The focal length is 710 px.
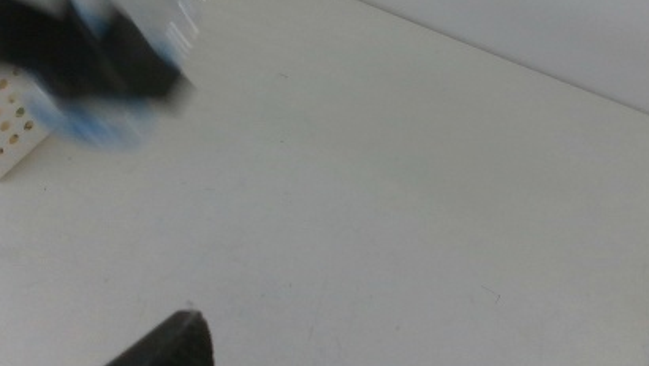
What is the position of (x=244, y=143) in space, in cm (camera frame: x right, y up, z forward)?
(-6.7, 3.3, 61.2)

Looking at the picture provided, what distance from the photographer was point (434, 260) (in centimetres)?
53.3

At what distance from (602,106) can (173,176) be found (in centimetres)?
36.8

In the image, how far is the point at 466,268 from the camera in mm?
526

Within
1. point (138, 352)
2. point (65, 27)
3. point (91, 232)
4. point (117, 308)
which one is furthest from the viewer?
point (91, 232)

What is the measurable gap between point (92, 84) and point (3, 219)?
297 mm

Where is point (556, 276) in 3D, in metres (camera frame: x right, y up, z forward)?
(0.170, -0.069, 0.513)

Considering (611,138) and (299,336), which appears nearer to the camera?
(299,336)

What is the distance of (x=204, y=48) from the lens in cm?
67.9

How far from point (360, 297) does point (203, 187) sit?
161 millimetres

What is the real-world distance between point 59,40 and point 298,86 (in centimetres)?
32.4

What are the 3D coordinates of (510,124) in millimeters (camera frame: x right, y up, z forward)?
(160, 50, 604)

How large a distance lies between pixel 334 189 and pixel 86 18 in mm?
281

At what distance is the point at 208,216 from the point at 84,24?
0.259 m

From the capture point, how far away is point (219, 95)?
25.39 inches

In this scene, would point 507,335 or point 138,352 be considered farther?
point 507,335

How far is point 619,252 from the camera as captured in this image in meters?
0.519

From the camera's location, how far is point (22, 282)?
21.80 inches

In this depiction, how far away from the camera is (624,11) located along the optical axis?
532 mm

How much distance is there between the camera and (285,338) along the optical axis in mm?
507

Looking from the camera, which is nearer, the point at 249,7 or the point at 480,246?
the point at 480,246

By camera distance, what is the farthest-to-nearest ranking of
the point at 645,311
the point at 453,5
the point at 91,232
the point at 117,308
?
the point at 453,5, the point at 91,232, the point at 117,308, the point at 645,311

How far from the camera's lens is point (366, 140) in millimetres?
608
